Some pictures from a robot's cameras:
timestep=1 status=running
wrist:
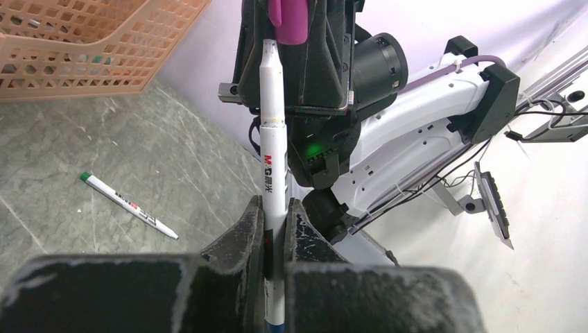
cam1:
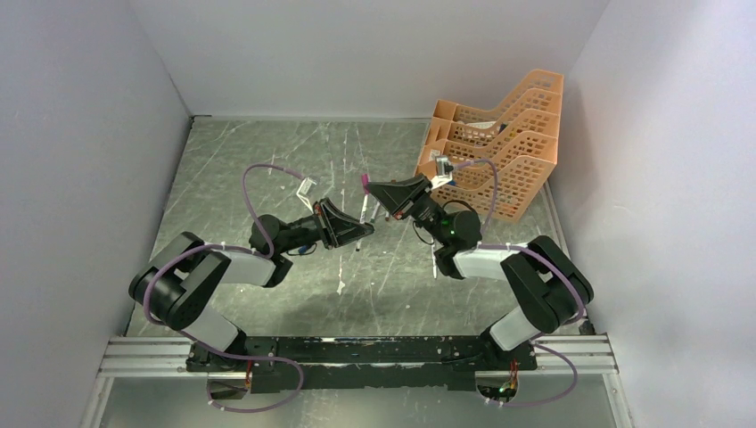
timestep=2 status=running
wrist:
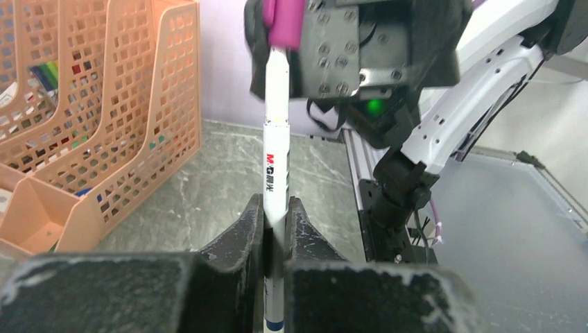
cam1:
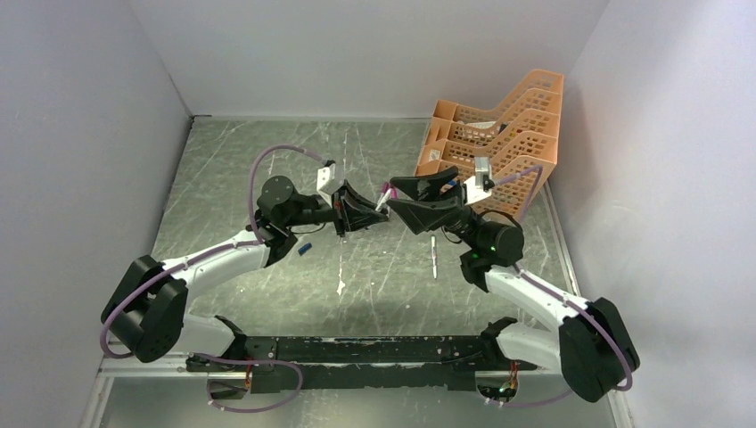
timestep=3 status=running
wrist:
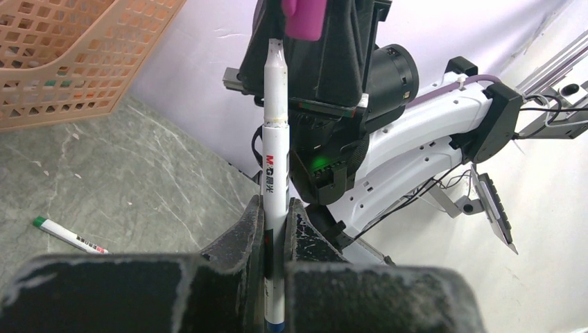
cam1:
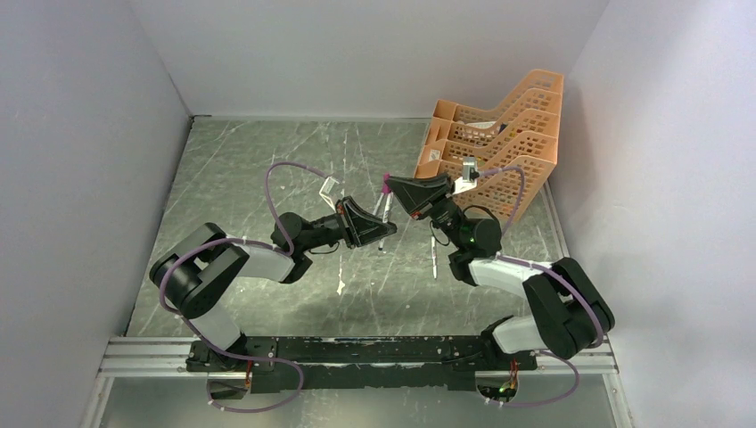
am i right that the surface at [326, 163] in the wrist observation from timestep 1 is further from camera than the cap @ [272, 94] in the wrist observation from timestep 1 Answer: yes
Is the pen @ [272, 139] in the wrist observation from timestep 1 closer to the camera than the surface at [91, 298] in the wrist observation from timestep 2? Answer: no
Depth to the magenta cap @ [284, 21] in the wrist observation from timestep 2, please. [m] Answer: 0.097 metres
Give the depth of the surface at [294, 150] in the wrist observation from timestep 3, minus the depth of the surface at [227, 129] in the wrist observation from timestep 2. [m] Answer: -0.394 metres
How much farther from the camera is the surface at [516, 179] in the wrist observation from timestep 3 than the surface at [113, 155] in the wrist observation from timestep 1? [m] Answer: 0.694 metres
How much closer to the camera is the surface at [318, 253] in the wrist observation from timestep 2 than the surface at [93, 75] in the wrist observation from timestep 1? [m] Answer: 0.322 metres
